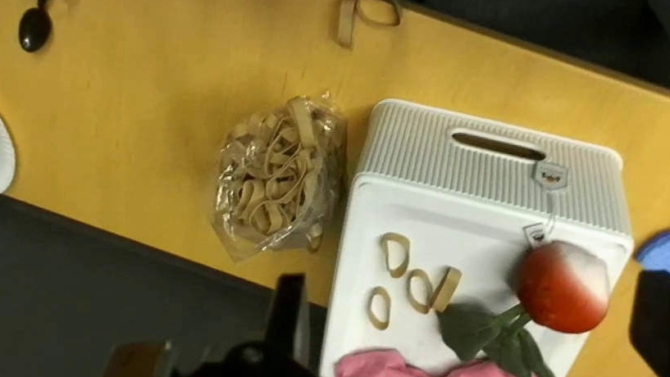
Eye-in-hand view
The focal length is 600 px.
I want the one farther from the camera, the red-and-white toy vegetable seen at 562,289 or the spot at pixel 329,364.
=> spot at pixel 329,364
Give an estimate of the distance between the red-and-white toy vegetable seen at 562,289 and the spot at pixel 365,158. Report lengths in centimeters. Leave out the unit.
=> 22.6
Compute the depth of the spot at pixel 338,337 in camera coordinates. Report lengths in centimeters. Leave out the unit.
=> 67.2
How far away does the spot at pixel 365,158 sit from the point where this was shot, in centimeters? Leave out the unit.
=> 60.4
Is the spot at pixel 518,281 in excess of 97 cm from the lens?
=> No
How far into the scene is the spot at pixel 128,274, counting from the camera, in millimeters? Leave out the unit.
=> 909
